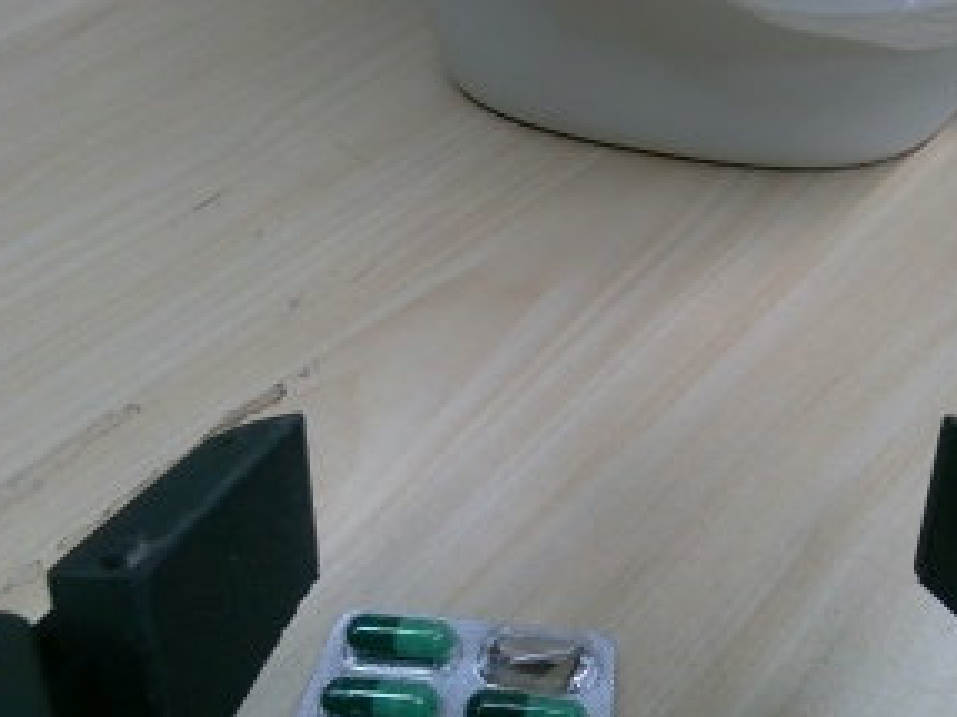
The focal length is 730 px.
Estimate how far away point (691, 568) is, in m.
0.150
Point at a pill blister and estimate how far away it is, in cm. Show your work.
Location: (458, 708)
Edges: (301, 705), (611, 705)
Span in the image = 611 − 301 = 310 px
True span ≈ 5.6 cm
Depth = focal length × true span / span in the image = 730 × 5.6 / 310 = 13.2 cm
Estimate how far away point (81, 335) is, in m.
0.198
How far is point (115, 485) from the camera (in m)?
0.170
